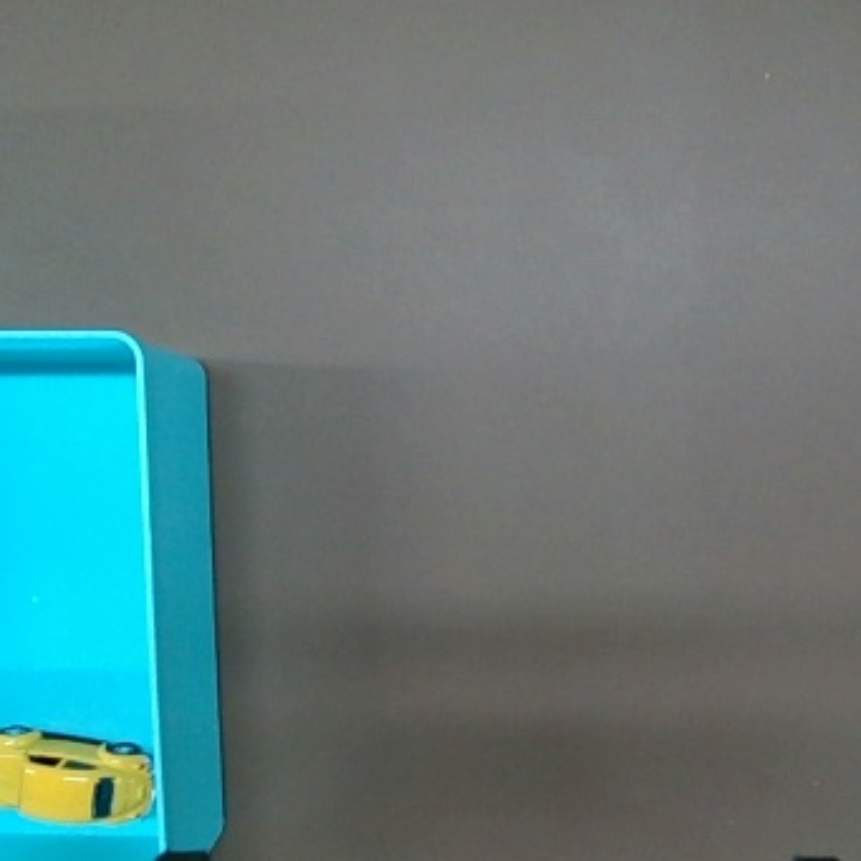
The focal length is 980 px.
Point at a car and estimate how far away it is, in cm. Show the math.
Pixel: (46, 776)
Edges: (59, 820), (73, 736)
Apparent span = √((73 - 59)² + (820 - 736)²) = 85 px
Physical span ≈ 5.0 cm
Distance from the camera = focal length × physical span / apparent span = 980 × 5.0 / 85 = 57.6 cm
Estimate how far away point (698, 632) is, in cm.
59.8
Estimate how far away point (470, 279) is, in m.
0.579
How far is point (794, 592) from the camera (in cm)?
59.4
